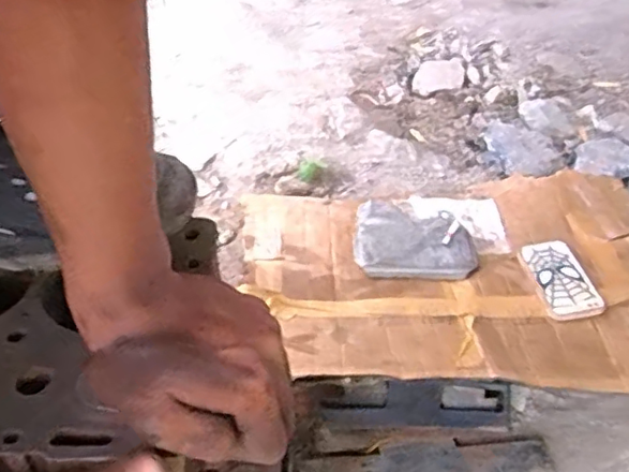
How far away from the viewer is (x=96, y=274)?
0.310m

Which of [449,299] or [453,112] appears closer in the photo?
[449,299]

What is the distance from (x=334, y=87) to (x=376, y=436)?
0.830 m

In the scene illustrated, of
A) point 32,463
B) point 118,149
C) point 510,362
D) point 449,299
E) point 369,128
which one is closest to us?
point 118,149

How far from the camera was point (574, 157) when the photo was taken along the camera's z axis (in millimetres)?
1248

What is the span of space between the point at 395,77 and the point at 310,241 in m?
0.569

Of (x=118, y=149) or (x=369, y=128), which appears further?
(x=369, y=128)

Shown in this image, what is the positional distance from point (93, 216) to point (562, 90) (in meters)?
1.325

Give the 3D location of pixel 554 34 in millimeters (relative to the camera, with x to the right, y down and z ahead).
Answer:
(585, -489, 1535)

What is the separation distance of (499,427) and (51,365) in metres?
0.637

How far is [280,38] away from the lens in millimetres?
1604

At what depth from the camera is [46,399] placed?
1.122 ft

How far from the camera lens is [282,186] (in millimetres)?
1187

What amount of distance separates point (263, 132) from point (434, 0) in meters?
0.724

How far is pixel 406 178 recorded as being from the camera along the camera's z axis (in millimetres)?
1226

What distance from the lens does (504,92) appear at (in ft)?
4.607

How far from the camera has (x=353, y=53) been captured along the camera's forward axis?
1.497 m

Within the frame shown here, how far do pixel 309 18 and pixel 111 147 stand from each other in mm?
1458

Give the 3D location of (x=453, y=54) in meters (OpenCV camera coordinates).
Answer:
(0.334, -0.435, 1.517)

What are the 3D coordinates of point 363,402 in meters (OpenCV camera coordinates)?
(0.066, 0.222, 0.847)

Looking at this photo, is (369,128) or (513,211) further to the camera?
(369,128)

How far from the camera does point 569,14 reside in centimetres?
159.6

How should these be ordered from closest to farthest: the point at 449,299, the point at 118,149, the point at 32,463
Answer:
the point at 118,149 → the point at 32,463 → the point at 449,299
